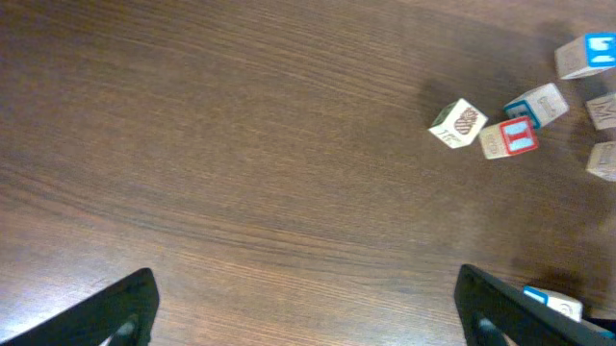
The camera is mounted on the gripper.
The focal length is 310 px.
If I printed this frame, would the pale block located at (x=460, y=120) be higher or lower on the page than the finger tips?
higher
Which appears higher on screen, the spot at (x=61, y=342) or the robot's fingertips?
the robot's fingertips
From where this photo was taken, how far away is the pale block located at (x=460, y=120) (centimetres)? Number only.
27.1
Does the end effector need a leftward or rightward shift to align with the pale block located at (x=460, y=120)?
right
